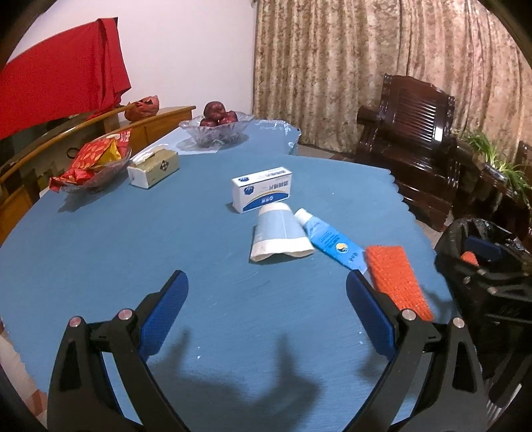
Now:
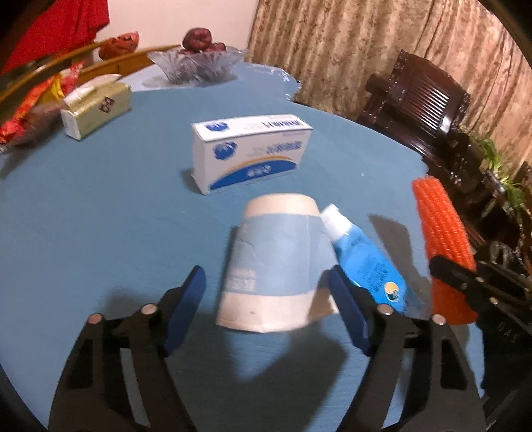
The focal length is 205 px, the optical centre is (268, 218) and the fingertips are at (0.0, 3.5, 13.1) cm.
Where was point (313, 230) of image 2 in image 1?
[287, 216]
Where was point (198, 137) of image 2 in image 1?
[235, 185]
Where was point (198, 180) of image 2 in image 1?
[236, 207]
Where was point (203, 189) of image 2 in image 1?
[240, 211]
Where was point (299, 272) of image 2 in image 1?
[280, 230]
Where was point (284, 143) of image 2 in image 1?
[278, 183]
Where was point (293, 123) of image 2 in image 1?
[281, 172]
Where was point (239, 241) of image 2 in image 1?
[256, 228]
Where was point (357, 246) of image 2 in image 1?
[317, 226]
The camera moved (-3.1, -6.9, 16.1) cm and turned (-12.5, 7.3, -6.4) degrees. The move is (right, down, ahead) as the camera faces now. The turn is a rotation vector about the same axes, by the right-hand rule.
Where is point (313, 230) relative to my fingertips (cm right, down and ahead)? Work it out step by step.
In image 1: (287, 216)
Lens distortion: small
With the camera's turn undone = (287, 216) rotated by (12.5, -7.3, 6.4) degrees = (264, 171)
Parallax in y = 171 − 230 = -59 px
Pixels from centre = 171 − 218 = -47 px
Depth = (focal length × move down − pixels from centre × move ahead) / parallax = (205 × (-6.9) − (-47) × 16.1) / (-59) = (-1414.5 − (-756.7)) / (-59) = -657.8 / (-59) = 11.1 cm
Right of the camera = (x − centre x) × depth / focal length = (313 − 268) × 11.1 / 205 = 2.4 cm
Down from the camera = (y − centre y) × depth / focal length = (230 − 218) × 11.1 / 205 = 0.6 cm
Offset = (right, down, depth) − fingertips = (2.4, 0.6, 11.1) − (0.0, 3.5, 13.1) = (2.4, -2.9, -2.0) cm
If I closed now, would that point be between the fingertips? no
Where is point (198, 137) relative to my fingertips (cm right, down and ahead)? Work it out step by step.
In image 1: (235, 185)
Lens distortion: too large to triangulate
Depth by eye ≈ 13.3 cm
Right of the camera ≈ -5.0 cm
Down from the camera ≈ -5.8 cm
Offset = (right, down, depth) − fingertips = (-5.0, -5.8, 13.3) − (0.0, 3.5, 13.1) = (-5.0, -9.3, 0.2) cm
If I closed now, would that point be between the fingertips? no
